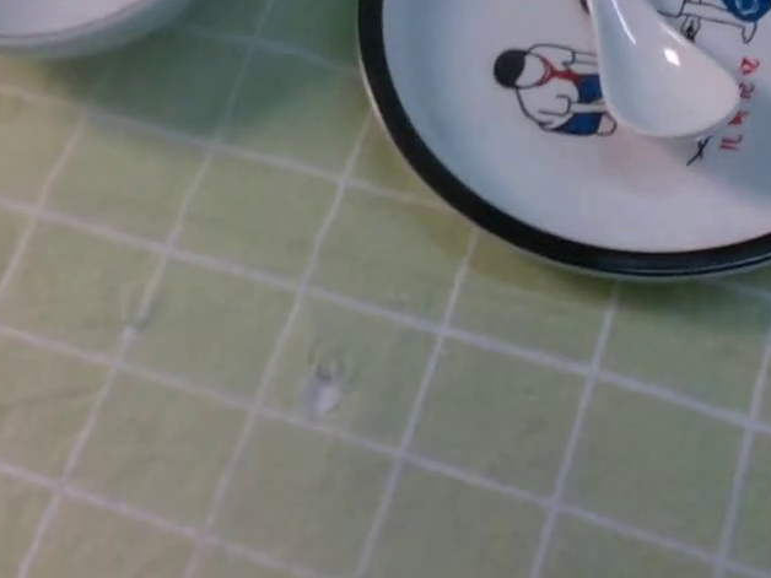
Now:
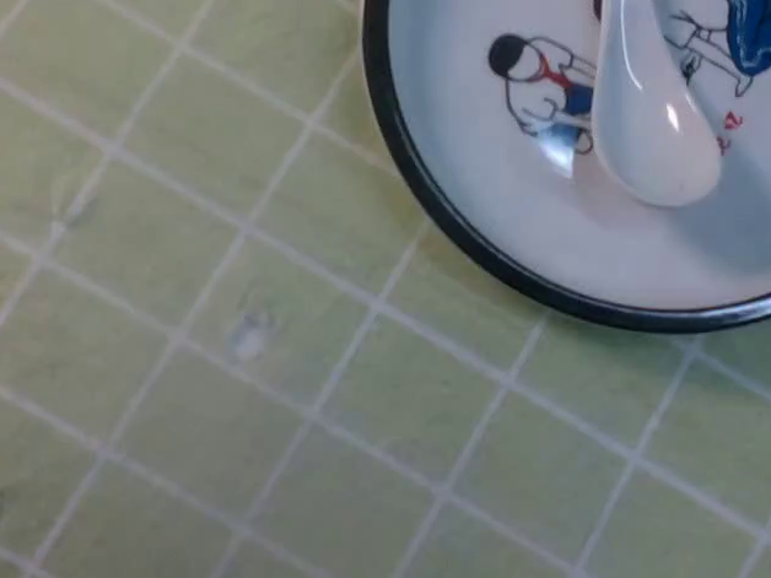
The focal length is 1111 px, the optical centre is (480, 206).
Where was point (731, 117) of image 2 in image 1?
[746, 62]
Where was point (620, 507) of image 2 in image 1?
[749, 476]
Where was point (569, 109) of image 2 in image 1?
[583, 99]
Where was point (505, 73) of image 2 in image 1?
[513, 83]
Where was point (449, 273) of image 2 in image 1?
[506, 281]
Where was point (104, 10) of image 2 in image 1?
[141, 134]
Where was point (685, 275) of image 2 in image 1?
[742, 216]
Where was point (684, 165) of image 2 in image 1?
[700, 101]
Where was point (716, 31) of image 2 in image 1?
out of view
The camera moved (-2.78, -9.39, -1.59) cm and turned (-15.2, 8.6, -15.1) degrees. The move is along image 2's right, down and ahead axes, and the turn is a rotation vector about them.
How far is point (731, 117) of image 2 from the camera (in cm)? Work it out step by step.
Same point in image 1: (746, 62)
Lens distortion: small
Without the rotation = (746, 62) rotated by (15.2, -8.6, 15.1) degrees = (656, -187)
Shift in y = -187 − 117 = -304 px
Pixels from centre = -187 − 206 = -393 px
Depth = (focal length × move down − pixels from centre × move ahead) / shift = (1111 × (-9.39) − (-393) × (-1.59)) / (-304) = (-10432.29 − 624.87) / (-304) = -11057.16 / (-304) = 36.4 cm
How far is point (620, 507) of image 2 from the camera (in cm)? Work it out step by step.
Same point in image 1: (749, 476)
Lens distortion: small
Without the rotation = (749, 476) rotated by (15.2, -8.6, 15.1) degrees = (535, 212)
Shift in y = 212 − 507 = -295 px
Pixels from centre = 212 − 206 = 6 px
Depth = (focal length × move down − pixels from centre × move ahead) / shift = (1111 × (-9.39) − 6 × (-1.59)) / (-295) = (-10432.29 − (-9.54)) / (-295) = -10422.75 / (-295) = 35.3 cm
